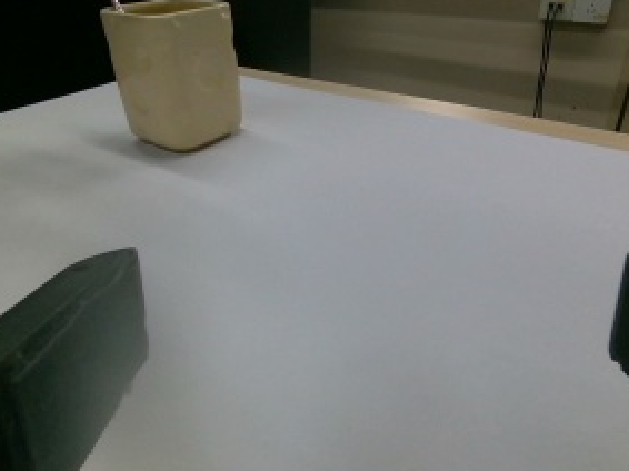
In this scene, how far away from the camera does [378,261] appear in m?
0.265

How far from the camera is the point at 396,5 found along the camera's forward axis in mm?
1482

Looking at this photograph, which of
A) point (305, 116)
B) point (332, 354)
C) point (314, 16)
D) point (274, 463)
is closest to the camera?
point (274, 463)

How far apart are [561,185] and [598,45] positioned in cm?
117.9

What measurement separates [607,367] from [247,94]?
45.1 cm

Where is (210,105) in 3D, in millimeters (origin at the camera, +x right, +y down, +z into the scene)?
(-86, -108, 402)

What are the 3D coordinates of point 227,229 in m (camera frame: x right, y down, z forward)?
(-0.053, -0.003, 0.301)

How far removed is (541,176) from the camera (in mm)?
338

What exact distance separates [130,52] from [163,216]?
144 mm

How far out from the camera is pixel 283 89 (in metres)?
0.550

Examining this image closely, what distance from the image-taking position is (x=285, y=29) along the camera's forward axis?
4.308 feet

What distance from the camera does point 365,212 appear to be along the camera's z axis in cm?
31.1

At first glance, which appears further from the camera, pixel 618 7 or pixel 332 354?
pixel 618 7

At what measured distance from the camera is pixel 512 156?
370mm

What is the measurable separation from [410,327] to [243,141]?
10.39 inches

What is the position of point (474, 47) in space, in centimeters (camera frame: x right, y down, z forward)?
(47.7, -55.9, 141.2)

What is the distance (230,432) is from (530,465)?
10.6cm

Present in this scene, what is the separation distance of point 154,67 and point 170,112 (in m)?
0.035

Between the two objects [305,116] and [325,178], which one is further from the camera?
[305,116]

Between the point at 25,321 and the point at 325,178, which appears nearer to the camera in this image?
the point at 25,321

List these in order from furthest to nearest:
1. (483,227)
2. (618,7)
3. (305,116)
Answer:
(618,7) → (305,116) → (483,227)

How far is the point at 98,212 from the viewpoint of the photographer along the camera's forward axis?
1.084ft

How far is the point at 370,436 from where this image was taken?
6.85 inches
